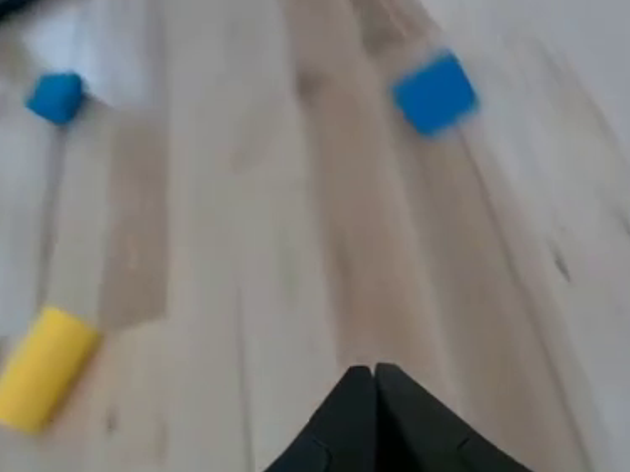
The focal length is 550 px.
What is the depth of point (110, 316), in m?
0.30
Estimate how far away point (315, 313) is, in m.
0.24
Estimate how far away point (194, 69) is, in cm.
37.0
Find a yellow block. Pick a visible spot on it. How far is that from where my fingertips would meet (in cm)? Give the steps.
Where the fingertips would meet: pixel (371, 391), depth ≈ 10.9 cm
Yellow block: pixel (42, 370), depth ≈ 27.2 cm
Forward = object depth - fingertip depth = 27.2 - 10.9 = 16.3 cm
Right of the fingertips ≈ -14.8 cm
Down from the fingertips ≈ 1.8 cm
Distance = √(forward² + right² + down²) = √(16.3² + (-14.8)² + 1.8²) = 22.1 cm
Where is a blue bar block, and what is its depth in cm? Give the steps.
Position in the image: (434, 93)
Edge pixels: (405, 115), (467, 77)
Apparent span = √((467 - 405)² + (115 - 77)²) = 73 px
Physical span ≈ 3.2 cm
Depth = focal length · physical span / apparent span = 550 · 3.2 / 73 = 24.1 cm
